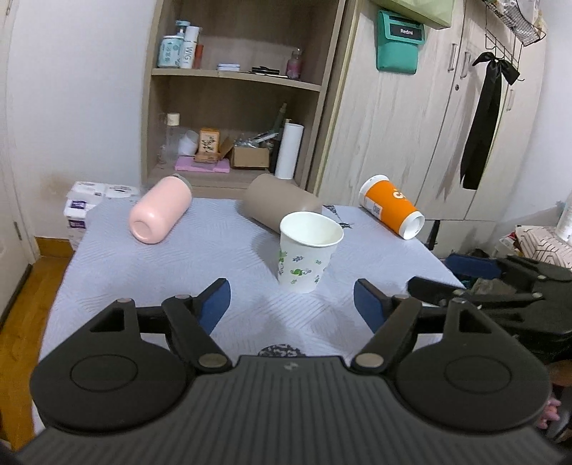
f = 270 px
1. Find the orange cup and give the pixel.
x=391, y=209
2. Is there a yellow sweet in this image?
No
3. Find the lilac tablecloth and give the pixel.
x=200, y=257
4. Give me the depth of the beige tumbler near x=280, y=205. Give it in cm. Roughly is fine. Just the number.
38
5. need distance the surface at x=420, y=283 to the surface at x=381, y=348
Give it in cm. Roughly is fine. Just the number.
14
